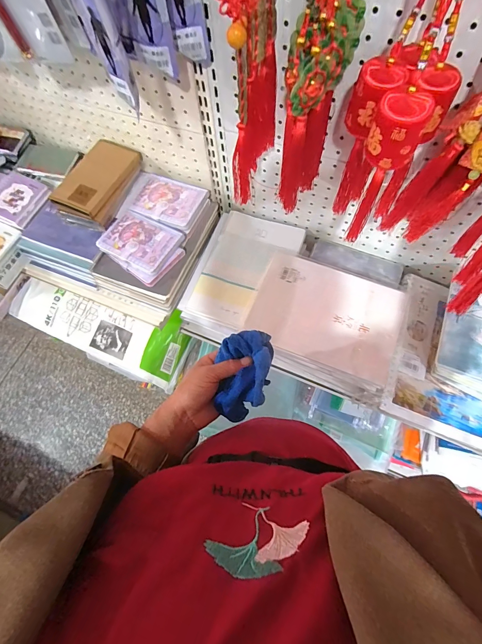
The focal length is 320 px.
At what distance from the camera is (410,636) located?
0.150m

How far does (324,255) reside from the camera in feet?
2.197

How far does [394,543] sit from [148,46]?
578mm

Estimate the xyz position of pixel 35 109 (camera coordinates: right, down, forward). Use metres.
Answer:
(-0.473, -0.490, 0.734)

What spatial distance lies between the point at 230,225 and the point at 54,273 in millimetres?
444

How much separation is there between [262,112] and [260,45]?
0.236ft

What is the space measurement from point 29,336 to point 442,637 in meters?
1.802

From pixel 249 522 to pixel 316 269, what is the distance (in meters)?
0.458

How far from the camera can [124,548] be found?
22.1 centimetres

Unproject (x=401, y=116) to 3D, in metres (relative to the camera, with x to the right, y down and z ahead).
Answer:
(0.150, -0.192, 0.297)

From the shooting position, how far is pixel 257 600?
18.3 centimetres

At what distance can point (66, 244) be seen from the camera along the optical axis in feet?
2.242

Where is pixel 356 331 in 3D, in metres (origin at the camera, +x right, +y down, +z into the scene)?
(0.200, 0.017, 0.550)

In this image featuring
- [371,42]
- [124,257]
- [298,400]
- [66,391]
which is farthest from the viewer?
[66,391]

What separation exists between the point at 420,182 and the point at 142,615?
1.622 feet

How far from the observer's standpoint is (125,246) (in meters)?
0.640

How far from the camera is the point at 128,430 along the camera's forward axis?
0.393 meters

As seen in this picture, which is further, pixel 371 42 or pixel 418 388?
pixel 418 388

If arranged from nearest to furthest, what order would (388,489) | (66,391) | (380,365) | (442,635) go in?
(442,635) < (388,489) < (380,365) < (66,391)

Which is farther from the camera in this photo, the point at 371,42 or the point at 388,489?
the point at 371,42

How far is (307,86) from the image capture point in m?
0.312

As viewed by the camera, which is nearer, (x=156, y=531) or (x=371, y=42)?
(x=156, y=531)

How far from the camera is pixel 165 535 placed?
0.741 ft
